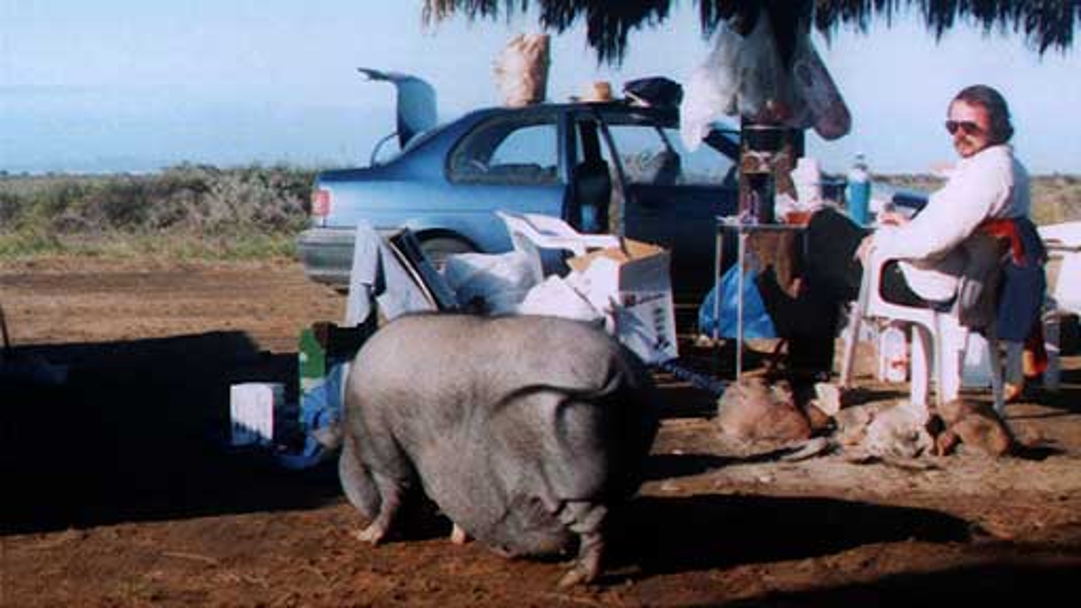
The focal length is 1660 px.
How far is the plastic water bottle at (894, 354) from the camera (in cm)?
968.8
